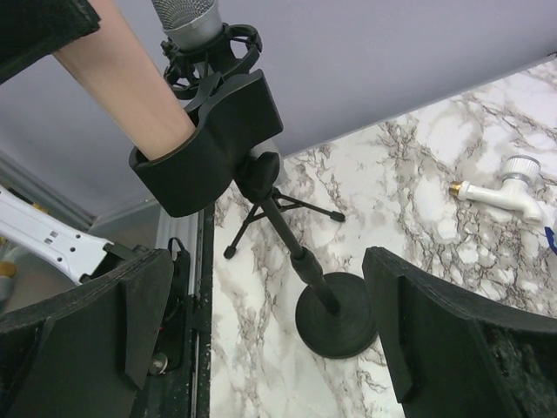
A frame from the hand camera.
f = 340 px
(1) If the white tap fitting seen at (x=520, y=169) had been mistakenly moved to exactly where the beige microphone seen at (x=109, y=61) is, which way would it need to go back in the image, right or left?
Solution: Right.
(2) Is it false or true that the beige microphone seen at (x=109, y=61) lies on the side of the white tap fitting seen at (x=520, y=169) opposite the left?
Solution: False.
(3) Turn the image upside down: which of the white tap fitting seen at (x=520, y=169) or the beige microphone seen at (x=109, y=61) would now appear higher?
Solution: The white tap fitting.
